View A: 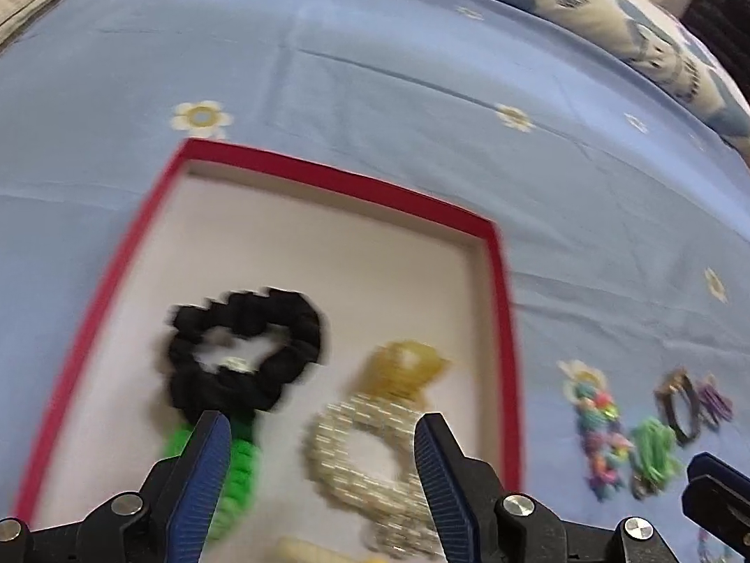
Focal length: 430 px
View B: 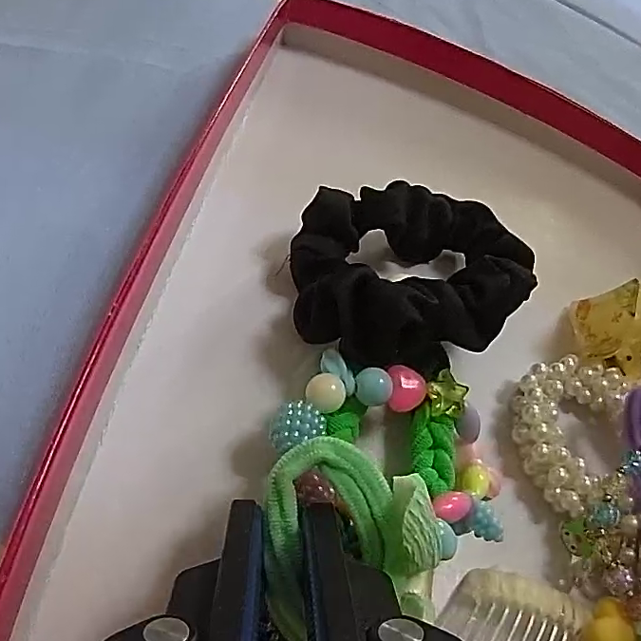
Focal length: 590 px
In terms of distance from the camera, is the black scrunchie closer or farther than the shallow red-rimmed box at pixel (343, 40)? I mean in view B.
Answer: Closer
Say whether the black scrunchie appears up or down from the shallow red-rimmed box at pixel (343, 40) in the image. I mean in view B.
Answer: Down
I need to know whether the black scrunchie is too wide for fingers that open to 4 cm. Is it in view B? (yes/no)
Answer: Yes
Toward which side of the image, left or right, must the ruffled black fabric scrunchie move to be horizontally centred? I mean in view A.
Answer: Right
